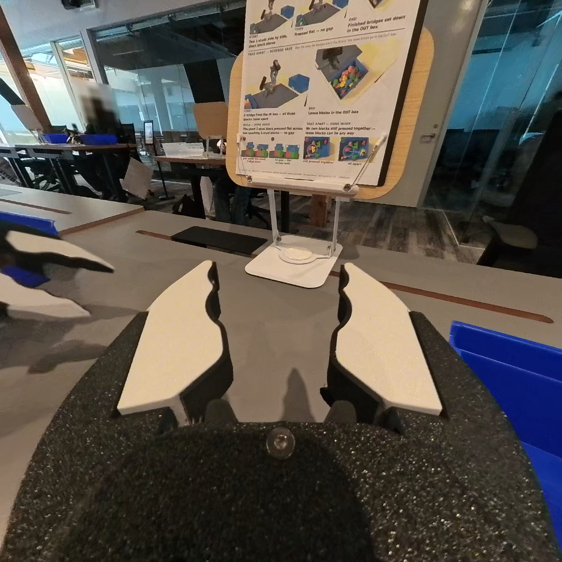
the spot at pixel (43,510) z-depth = 1.7in
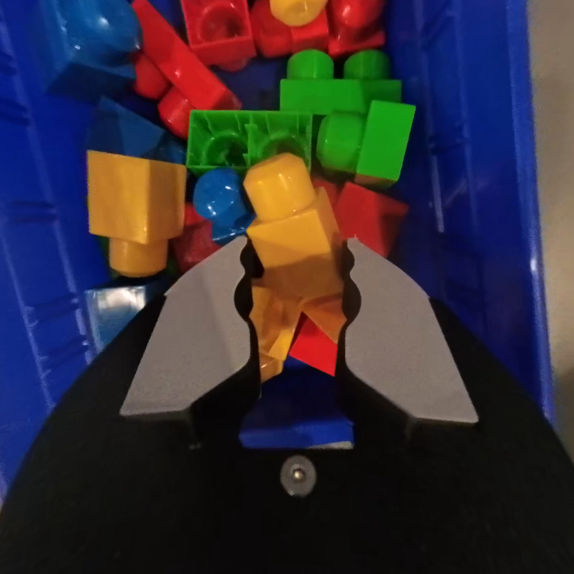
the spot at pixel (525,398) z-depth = 2.6in
